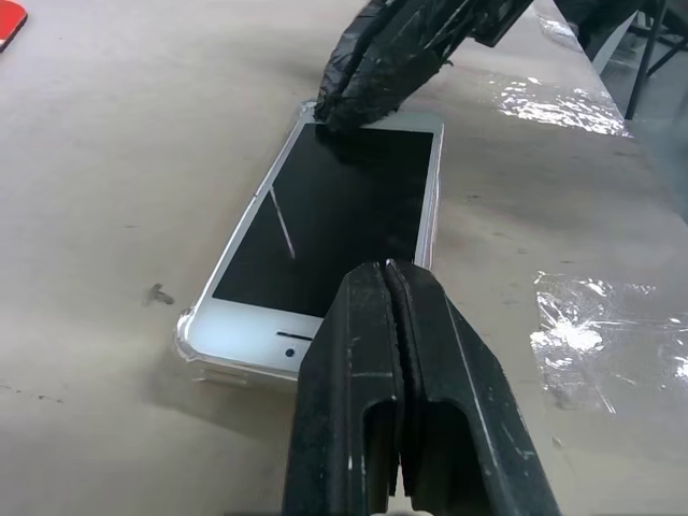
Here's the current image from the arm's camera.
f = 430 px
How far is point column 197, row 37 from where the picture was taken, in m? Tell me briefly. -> Measured from the camera, point column 197, row 37 is 0.206 m away.
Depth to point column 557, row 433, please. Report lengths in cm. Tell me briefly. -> Point column 557, row 433 lies at roughly 10.1 cm from the camera.
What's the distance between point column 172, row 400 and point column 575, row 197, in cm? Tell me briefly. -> Point column 575, row 197 lies at a distance from point column 172, row 400 of about 15.5 cm.
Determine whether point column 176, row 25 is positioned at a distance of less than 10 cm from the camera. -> Nope.
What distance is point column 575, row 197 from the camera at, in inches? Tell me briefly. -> Seen from the camera, point column 575, row 197 lies at a depth of 6.4 in.
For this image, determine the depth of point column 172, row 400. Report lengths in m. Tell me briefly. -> The estimated depth of point column 172, row 400 from the camera is 0.096 m.
